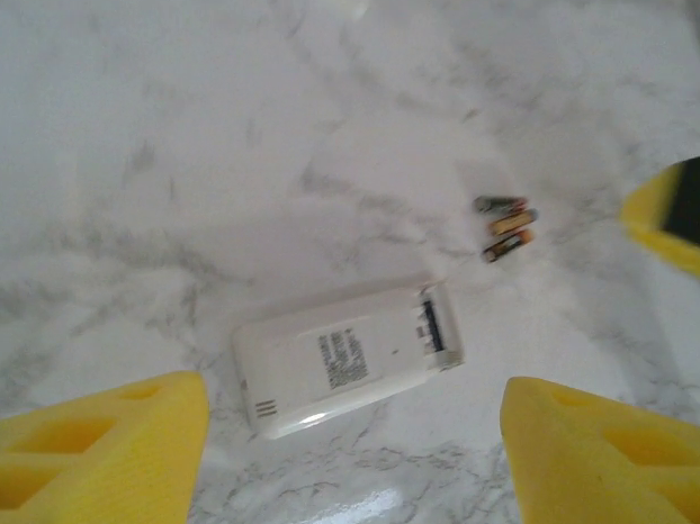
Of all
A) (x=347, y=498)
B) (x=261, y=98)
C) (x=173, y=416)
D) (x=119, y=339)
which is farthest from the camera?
(x=261, y=98)

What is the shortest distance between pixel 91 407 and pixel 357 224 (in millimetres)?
195

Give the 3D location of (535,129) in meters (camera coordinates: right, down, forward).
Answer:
(0.149, -0.106, 0.351)

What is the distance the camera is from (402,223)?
0.271 m

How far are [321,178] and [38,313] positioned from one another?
15.0 cm

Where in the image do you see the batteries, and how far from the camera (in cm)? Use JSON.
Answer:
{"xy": [505, 223], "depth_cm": 30.1}

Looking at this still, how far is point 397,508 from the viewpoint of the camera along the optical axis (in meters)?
0.230

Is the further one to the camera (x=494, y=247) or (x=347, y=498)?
(x=494, y=247)

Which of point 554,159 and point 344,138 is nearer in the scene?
point 344,138

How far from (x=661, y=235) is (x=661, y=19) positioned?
0.438m

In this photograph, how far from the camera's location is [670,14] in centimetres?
51.5

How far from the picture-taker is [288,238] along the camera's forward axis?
235 mm

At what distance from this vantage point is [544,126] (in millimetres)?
357

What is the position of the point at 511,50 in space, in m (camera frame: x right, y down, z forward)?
(0.133, -0.175, 0.360)

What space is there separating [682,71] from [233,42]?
0.522m

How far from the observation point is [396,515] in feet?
0.752

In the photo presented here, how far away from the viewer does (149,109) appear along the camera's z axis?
216 mm

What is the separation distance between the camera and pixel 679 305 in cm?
39.0
